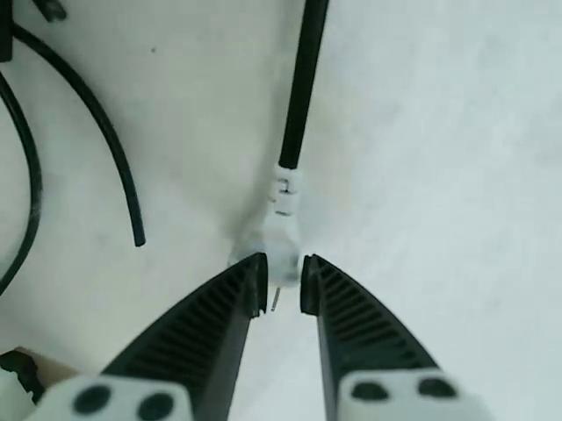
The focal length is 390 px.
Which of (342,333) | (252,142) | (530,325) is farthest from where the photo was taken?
(530,325)

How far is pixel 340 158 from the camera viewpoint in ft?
0.372

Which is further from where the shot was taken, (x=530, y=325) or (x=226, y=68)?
(x=530, y=325)

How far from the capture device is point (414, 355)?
0.085 metres

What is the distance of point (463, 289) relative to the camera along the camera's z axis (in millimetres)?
133

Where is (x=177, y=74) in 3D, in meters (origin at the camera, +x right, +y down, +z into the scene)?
(-0.030, -0.036, 0.106)

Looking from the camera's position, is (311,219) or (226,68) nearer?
(226,68)

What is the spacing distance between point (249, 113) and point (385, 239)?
0.057m

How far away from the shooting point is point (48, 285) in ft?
0.504

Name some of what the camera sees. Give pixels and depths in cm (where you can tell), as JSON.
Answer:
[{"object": "white counter", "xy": [457, 132], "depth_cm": 10.8}, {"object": "small white two-prong plug", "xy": [283, 230]}]

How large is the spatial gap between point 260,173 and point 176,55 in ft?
0.127

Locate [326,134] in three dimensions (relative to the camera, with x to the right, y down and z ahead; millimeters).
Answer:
(10, -21, 110)

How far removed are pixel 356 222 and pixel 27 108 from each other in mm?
104

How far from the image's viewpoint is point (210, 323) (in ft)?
0.317

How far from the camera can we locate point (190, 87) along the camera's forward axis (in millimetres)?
108

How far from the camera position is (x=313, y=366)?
158mm

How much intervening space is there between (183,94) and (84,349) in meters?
0.125

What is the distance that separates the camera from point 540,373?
148 mm
